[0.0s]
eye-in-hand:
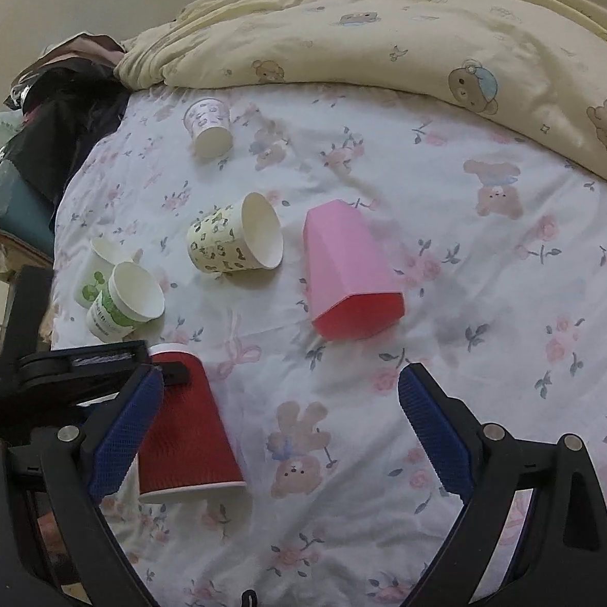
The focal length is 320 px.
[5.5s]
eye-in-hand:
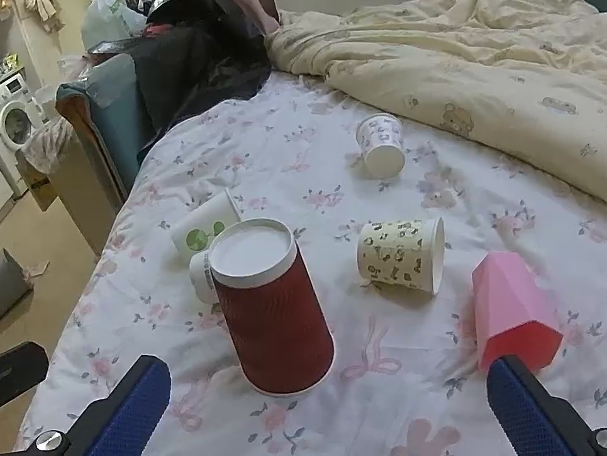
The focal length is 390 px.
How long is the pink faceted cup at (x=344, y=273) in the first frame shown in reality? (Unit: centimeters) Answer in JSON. {"value_cm": 11.0}
